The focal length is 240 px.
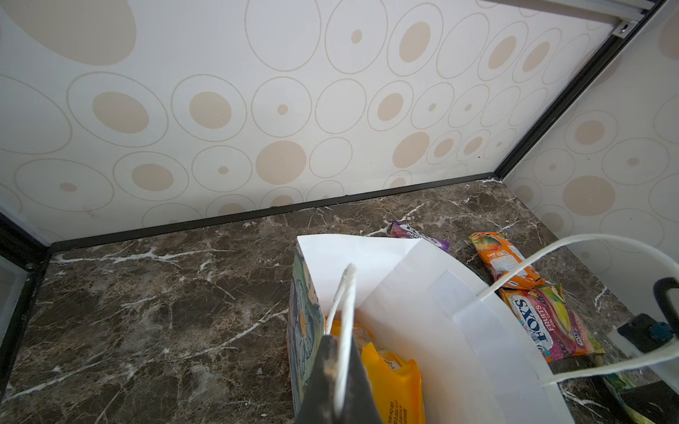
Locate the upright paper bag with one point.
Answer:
[404,293]

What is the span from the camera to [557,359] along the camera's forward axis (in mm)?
448

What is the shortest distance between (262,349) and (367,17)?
49.8 centimetres

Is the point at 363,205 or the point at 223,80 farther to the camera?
the point at 363,205

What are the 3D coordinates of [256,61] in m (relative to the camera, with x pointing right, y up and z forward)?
(-0.115, 0.204, 0.342)

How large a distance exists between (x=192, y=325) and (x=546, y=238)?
858 millimetres

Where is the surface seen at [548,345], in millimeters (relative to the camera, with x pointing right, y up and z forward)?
(391, -229, 436)

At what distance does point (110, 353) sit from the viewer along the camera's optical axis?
0.33 m

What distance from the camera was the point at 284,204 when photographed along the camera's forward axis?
57.7 cm

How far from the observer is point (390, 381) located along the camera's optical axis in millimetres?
267

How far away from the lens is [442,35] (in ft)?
1.36

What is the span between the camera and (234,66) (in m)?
0.34

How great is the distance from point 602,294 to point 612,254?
0.13m

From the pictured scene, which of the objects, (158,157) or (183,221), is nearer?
(158,157)

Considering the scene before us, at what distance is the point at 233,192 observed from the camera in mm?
500

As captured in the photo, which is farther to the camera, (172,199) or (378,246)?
(172,199)

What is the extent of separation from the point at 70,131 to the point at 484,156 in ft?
3.09

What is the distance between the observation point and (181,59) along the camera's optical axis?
0.31 metres
